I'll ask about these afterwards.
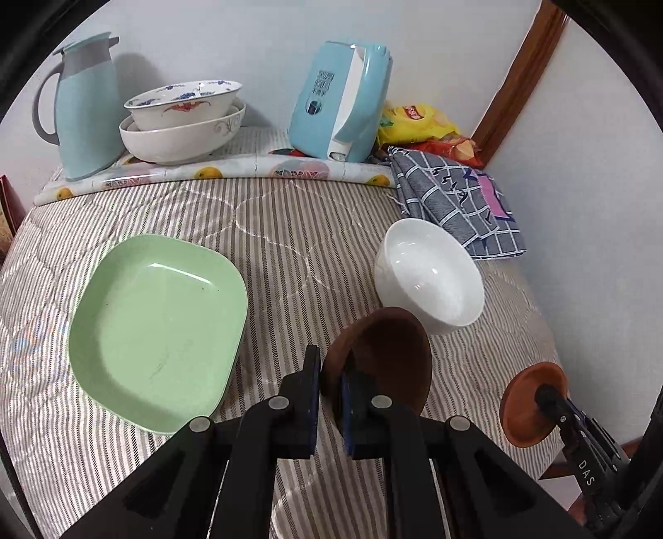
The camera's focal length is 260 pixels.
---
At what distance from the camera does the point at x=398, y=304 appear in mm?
208
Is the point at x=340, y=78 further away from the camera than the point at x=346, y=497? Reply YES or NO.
YES
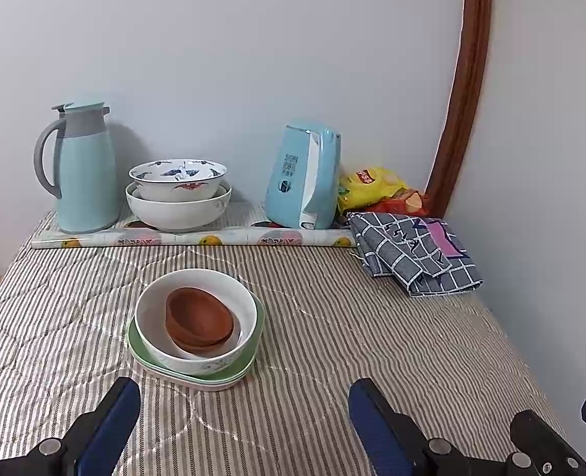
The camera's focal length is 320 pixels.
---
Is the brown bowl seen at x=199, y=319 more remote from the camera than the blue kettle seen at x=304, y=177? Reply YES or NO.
NO
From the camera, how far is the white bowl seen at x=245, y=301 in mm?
325
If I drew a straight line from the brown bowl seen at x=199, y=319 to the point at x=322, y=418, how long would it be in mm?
167
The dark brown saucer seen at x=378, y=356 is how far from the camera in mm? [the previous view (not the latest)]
133
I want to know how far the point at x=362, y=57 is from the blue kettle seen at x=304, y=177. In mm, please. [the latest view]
353
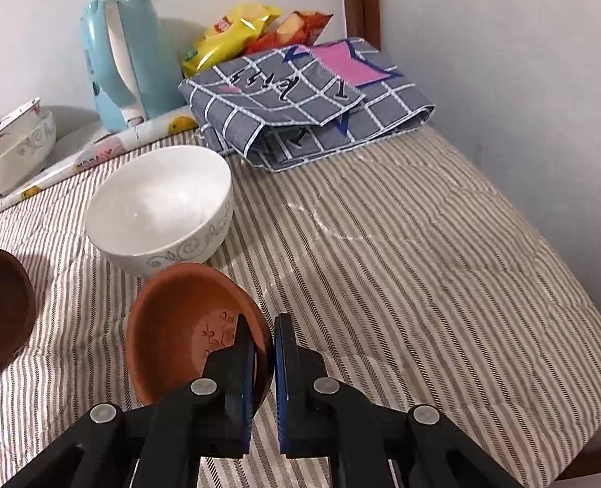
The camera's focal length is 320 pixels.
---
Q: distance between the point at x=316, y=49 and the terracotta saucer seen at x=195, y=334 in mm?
388
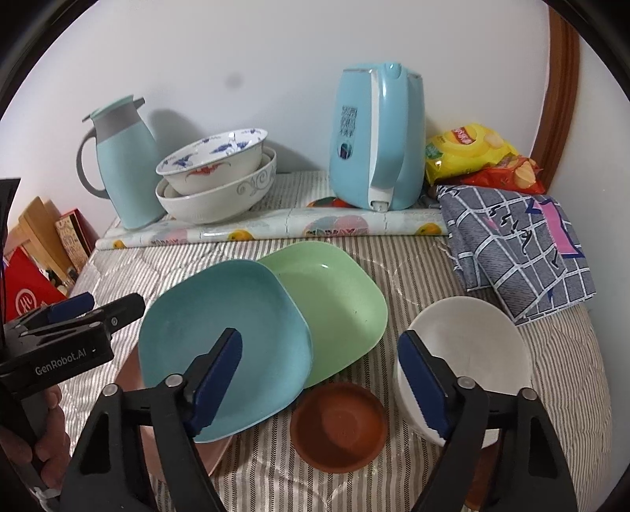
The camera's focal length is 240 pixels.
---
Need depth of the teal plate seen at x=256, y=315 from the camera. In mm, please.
197
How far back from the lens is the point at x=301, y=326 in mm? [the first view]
222
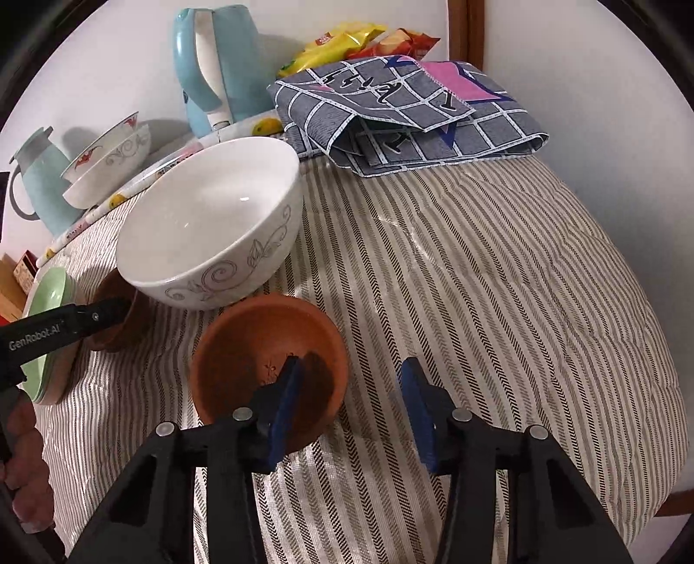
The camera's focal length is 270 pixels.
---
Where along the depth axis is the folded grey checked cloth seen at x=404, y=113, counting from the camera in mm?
209
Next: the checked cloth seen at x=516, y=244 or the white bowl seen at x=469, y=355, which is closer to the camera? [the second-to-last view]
white bowl
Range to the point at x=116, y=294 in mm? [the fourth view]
266
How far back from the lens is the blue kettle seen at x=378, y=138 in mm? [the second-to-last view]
209
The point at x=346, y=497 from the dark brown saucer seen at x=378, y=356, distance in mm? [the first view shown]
129
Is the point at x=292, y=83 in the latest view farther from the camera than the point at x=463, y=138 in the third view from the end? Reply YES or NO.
NO
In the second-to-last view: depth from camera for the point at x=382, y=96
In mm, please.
188
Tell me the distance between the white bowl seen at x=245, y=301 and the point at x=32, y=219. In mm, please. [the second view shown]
610
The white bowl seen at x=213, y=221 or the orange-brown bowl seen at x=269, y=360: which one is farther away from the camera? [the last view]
white bowl
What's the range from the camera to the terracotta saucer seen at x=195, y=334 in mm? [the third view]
123
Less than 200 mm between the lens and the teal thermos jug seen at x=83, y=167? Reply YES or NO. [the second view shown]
NO
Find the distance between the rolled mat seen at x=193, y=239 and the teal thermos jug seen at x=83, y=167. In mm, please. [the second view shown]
238
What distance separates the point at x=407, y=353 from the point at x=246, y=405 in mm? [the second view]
237
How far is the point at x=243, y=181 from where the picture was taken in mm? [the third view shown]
316
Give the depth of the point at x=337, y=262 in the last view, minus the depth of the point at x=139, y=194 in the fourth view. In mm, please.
-156
